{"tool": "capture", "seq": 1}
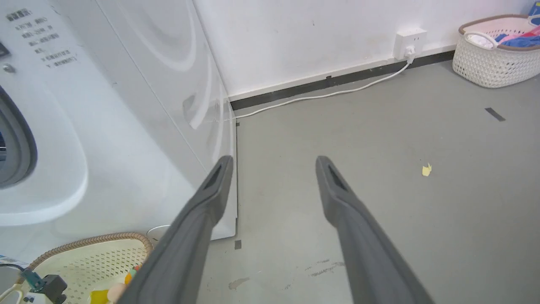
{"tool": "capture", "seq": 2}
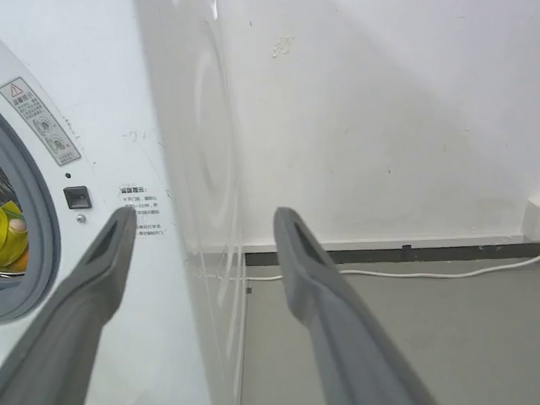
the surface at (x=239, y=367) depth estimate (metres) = 0.63
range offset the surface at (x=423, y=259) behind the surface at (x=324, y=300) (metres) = 0.84
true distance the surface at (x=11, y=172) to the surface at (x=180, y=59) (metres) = 0.19
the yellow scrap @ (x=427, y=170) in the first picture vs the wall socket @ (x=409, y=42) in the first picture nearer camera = yellow scrap
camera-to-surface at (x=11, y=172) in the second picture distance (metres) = 0.27
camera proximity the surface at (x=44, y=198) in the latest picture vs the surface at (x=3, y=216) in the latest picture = surface at (x=44, y=198) in the latest picture
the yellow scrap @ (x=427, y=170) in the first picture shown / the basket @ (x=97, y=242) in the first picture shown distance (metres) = 0.76
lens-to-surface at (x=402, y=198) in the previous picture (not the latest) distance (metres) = 0.48
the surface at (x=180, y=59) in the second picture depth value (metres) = 0.31
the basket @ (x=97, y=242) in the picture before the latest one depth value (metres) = 0.40
